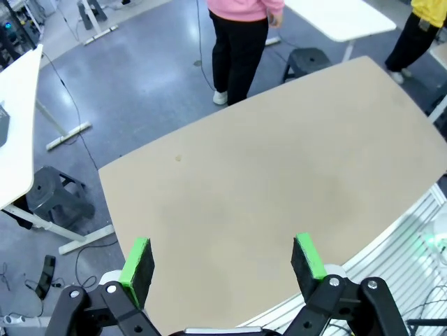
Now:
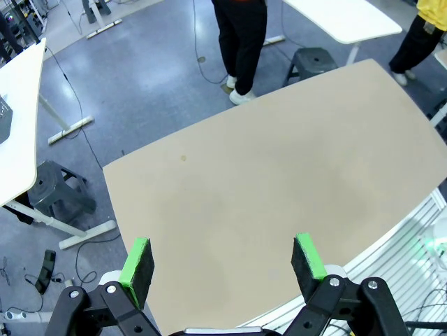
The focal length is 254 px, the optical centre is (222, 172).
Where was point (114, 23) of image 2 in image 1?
[110, 29]
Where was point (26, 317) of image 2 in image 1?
[26, 321]
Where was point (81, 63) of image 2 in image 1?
[78, 69]
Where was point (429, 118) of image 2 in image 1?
[427, 115]
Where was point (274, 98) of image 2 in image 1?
[268, 97]
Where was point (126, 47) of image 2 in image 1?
[122, 52]
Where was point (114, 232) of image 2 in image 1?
[113, 237]
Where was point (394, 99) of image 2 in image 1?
[390, 95]
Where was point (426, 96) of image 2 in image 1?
[423, 94]
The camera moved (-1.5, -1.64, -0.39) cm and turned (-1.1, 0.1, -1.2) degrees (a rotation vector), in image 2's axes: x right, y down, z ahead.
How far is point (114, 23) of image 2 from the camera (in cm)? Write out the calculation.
Match in image 1: (110, 29)
Lens distortion: too large to triangulate
Estimated depth ~ 262.6 cm
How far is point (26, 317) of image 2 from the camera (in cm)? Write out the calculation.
Match in image 1: (26, 321)
Lens distortion: too large to triangulate
Estimated depth ~ 85.9 cm
